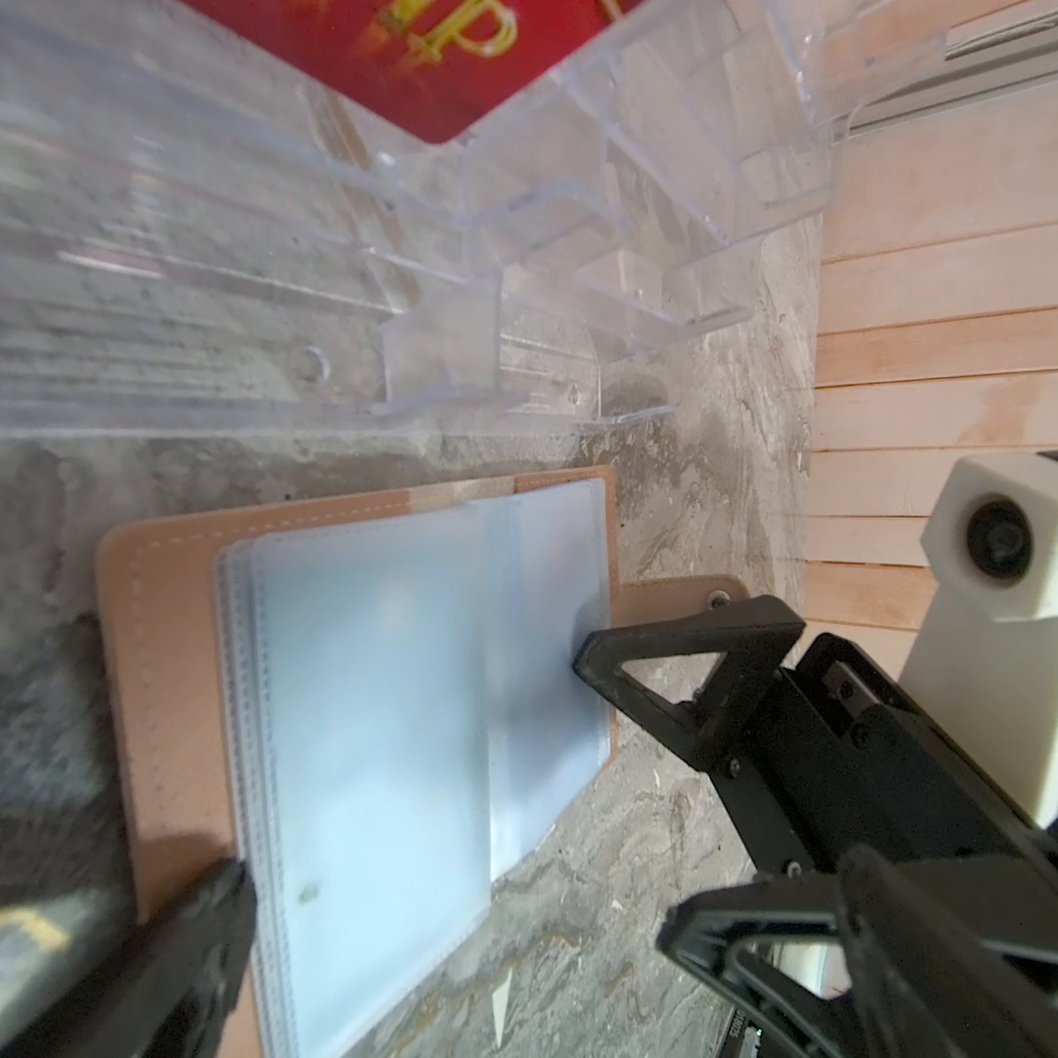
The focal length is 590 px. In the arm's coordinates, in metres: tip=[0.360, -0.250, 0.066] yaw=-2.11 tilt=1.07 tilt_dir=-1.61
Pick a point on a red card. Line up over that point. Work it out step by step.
Red card: at (431, 60)
Where the gripper would land: (356, 808)
Gap right in the picture ≈ -0.018 m, after correcting for the viewing angle (in raw pixels, the point is right of the landing spot)
Gap up in the picture ≈ 0.113 m
Picture right, in the arm's axes = (cos(yaw), sin(yaw)) = (cos(-2.11), sin(-2.11)) = (-0.513, -0.858)
Picture up, in the arm's axes = (-sin(yaw), cos(yaw)) = (0.858, -0.513)
Move = gap right · picture right + gap up · picture up = -0.018 · (-0.513, -0.858) + 0.113 · (0.858, -0.513) = (0.106, -0.043) m
Goal = tip + move = (0.360, -0.250) + (0.106, -0.043) = (0.466, -0.293) m
Distance to move = √(0.106² + (-0.043)²) = 0.114 m
Lined up already (within 0.02 m)? 0.114 ≥ 0.02, so no
